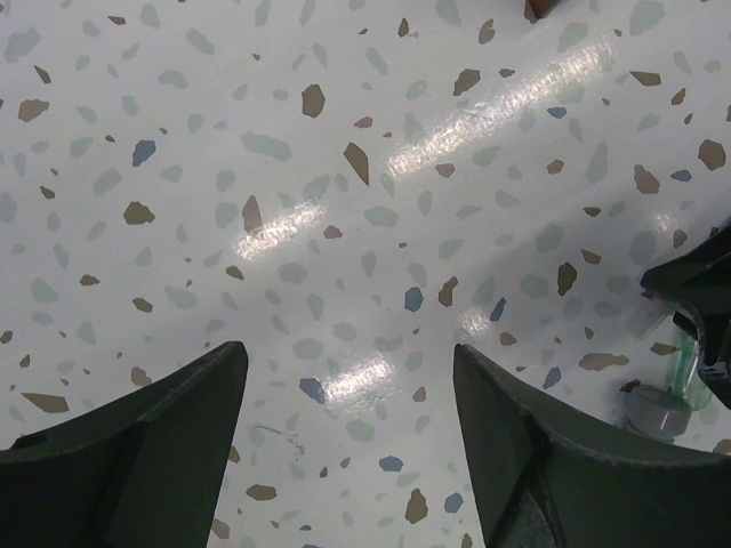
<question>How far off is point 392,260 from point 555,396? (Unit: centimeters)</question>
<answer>It's about 14 cm.</answer>
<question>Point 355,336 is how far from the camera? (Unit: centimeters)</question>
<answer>Approximately 29 cm.</answer>
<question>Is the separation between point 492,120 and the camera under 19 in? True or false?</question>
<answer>True.</answer>
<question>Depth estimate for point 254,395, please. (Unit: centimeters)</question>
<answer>Depth: 30 cm.</answer>
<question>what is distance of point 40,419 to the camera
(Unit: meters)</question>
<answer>Approximately 0.30 m.</answer>
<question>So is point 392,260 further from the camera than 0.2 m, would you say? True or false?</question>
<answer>True.</answer>
